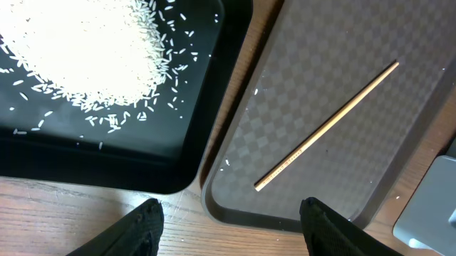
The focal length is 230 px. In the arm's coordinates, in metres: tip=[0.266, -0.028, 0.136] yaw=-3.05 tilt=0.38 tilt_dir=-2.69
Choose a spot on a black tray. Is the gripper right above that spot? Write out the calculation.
Black tray: pixel (146, 161)
Spot straight below the gripper: (176, 117)
Offset right in the picture ≈ -0.032 m
Offset up in the picture ≈ -0.043 m
Picture right, in the arm's axes = (cos(yaw), sin(yaw)) = (cos(-3.05), sin(-3.05)) = (-0.996, -0.091)
Picture up, in the arm's axes = (-sin(yaw), cos(yaw)) = (0.091, -0.996)
Move = offset right * picture right + offset up * picture up = -0.032 * (-0.996, -0.091) + (-0.043) * (0.091, -0.996) = (0.028, 0.046) m
Goal = tip + move = (0.266, -0.028) + (0.028, 0.046) = (0.294, 0.018) m
Length of the move = sqrt(0.028^2 + 0.046^2) = 0.054 m
Lined up (within 0.02 m)? 0.054 >= 0.02, so no
